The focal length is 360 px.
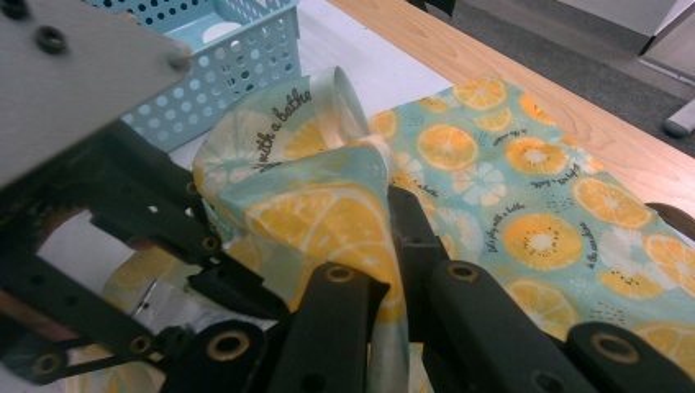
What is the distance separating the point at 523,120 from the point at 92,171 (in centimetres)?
31.3

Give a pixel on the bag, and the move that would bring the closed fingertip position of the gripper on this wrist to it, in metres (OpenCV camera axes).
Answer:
(525,187), offset (0.128, -0.013, 0.159)

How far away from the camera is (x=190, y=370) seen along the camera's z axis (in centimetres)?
5.1

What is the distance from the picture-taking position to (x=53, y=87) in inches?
2.83

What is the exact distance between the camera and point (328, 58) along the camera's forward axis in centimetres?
39.0

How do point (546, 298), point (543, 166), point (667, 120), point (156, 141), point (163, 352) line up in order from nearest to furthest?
point (163, 352), point (546, 298), point (543, 166), point (156, 141), point (667, 120)

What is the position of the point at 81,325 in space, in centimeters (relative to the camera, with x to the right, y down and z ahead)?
(-7.8, 3.8, 10.4)

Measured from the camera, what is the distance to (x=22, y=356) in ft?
0.314

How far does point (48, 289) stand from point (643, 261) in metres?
0.301

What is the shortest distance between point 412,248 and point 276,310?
0.226 ft

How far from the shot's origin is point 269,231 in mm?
96

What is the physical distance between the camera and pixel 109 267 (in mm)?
268

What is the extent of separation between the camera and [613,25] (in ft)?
4.429

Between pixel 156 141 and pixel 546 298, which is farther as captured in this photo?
pixel 156 141

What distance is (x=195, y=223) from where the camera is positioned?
0.123 meters

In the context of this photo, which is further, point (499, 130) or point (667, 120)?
point (667, 120)

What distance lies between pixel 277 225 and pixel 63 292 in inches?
2.69

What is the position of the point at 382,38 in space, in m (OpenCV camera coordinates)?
(0.041, -0.180, 0.405)
